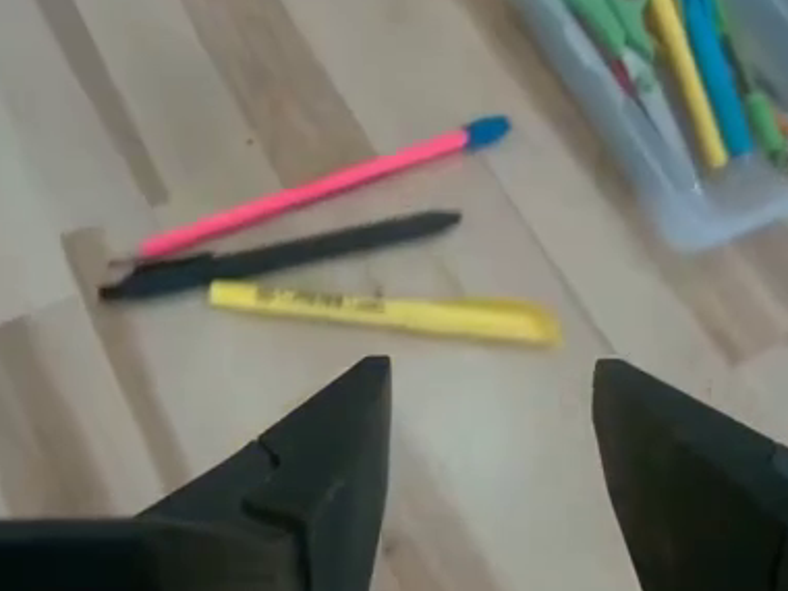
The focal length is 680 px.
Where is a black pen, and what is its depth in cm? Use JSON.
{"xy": [160, 276], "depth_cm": 25.1}
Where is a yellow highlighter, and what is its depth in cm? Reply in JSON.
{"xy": [519, 322], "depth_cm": 26.8}
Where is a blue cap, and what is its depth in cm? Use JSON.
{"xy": [486, 129], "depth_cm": 31.4}
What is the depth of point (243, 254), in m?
0.263
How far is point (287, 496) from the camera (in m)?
0.063
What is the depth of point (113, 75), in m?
0.297
